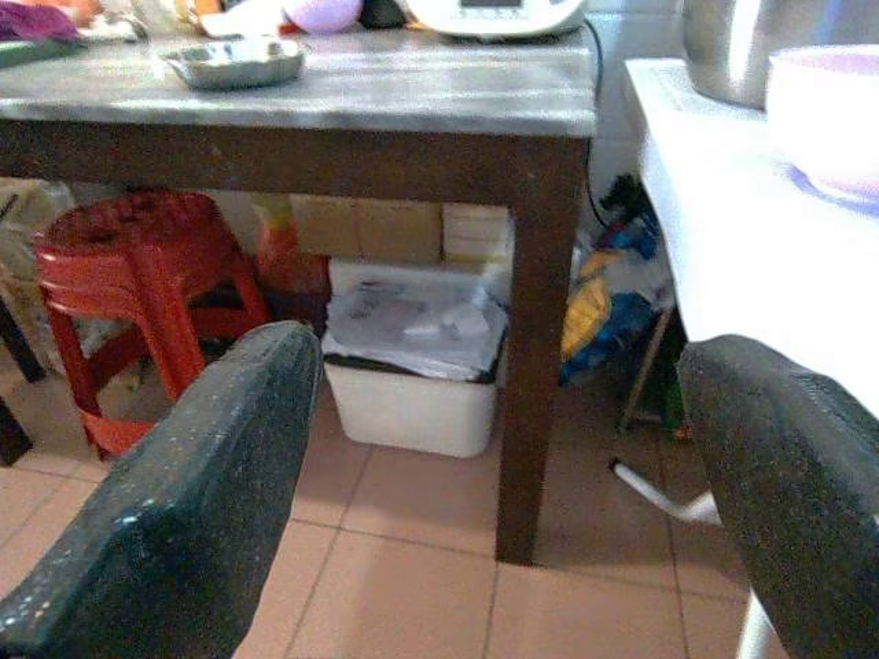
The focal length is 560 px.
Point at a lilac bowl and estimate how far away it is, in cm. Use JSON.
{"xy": [822, 89], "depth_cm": 28.4}
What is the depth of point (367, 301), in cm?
107.2
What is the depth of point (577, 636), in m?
0.815
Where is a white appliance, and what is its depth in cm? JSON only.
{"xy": [484, 19], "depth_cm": 79.1}
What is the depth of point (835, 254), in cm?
25.3
